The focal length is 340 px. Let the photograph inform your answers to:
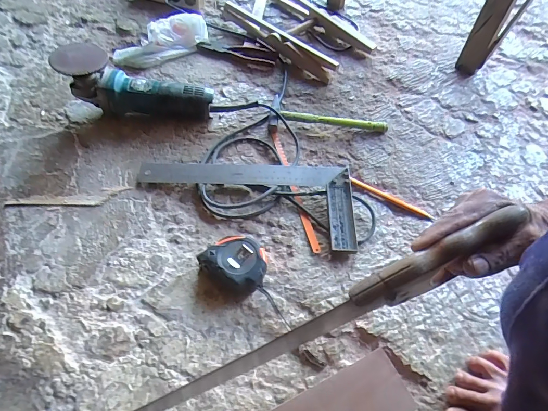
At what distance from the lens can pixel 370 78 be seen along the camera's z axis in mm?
818

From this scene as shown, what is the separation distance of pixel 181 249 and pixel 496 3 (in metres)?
0.793

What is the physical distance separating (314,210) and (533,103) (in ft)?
1.988

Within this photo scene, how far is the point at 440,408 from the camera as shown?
1.341 ft

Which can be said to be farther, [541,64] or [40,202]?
[541,64]

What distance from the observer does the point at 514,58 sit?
2.891ft

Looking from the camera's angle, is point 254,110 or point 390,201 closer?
point 390,201

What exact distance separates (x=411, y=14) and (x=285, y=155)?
0.683m

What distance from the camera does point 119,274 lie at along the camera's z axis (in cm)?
48.0

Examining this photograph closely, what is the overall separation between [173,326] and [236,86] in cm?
53.4

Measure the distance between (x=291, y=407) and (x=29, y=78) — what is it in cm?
78.8

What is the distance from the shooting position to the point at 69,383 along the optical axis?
394 mm

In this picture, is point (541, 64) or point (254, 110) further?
point (541, 64)

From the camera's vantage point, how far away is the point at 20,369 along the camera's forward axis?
1.306ft

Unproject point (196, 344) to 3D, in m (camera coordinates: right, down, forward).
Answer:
(-0.099, 0.176, 0.436)

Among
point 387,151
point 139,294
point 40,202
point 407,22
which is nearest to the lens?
point 139,294

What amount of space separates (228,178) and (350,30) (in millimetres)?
586

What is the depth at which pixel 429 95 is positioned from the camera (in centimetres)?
77.5

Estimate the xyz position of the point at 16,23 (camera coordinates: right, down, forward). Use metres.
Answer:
(-0.613, -0.434, 0.814)

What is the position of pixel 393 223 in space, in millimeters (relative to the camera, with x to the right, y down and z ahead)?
(200, 31, 576)

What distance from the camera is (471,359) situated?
0.438 m

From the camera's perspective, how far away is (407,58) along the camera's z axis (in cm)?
86.5

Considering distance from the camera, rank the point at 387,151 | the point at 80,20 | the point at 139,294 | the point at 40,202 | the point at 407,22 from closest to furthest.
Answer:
the point at 139,294, the point at 40,202, the point at 387,151, the point at 80,20, the point at 407,22
